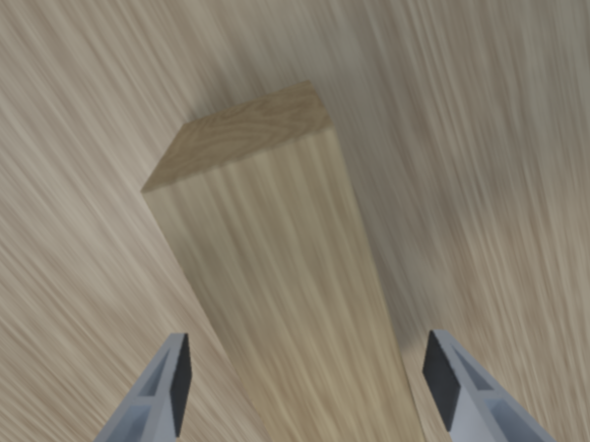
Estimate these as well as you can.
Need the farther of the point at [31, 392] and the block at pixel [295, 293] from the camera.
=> the point at [31, 392]
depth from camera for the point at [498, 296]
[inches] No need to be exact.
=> 7 in
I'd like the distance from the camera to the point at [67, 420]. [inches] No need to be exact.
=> 8 in
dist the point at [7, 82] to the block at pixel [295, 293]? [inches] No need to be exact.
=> 4 in
